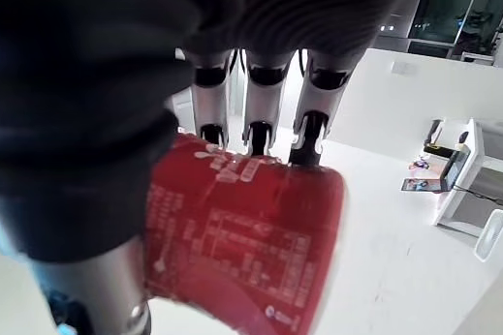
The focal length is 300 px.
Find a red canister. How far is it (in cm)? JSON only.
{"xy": [244, 256], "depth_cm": 9.0}
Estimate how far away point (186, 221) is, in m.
0.095
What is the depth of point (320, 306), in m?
0.087
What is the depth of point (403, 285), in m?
1.028
